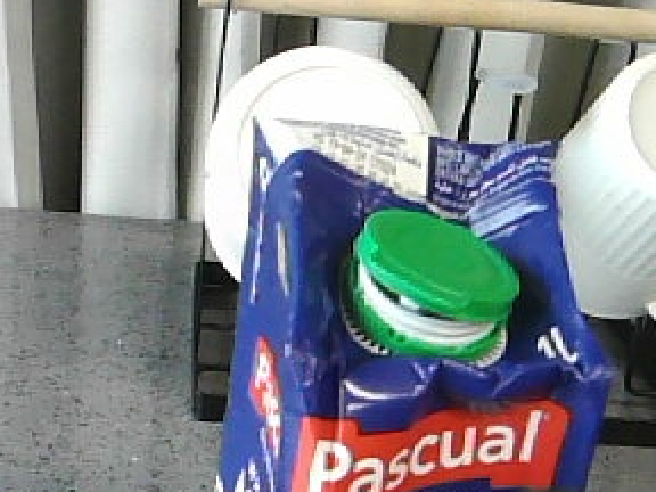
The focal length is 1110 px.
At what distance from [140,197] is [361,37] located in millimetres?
172

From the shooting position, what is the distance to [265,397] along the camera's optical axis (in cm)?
19.9

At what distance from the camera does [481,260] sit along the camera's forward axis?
19.9 centimetres

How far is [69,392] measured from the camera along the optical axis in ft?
1.598

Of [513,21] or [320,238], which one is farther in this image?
[513,21]

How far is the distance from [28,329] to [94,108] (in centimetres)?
15.3

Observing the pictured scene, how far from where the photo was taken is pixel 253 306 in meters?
0.218

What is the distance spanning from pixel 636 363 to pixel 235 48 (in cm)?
25.7

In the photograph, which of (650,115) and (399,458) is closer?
(399,458)

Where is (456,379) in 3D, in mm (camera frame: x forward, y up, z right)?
(188, -22, 22)

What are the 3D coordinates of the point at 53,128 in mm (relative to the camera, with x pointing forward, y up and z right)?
(653, 69, -161)

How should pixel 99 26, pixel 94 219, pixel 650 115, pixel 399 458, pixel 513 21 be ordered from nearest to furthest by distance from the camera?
pixel 399 458
pixel 650 115
pixel 513 21
pixel 99 26
pixel 94 219

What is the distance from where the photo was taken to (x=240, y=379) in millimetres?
223

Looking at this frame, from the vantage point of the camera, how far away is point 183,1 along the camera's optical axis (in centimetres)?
60.6

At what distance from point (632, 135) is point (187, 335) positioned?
9.24 inches

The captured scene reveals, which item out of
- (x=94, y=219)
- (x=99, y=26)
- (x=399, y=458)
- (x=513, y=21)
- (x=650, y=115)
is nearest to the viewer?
(x=399, y=458)

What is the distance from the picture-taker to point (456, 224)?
22.4 centimetres

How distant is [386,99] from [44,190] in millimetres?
325

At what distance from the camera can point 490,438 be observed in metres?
0.198

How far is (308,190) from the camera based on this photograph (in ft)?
0.680

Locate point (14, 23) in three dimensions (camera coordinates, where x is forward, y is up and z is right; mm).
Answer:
(607, 121, -171)

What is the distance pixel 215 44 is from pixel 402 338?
0.441m

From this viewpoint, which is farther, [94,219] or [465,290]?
[94,219]
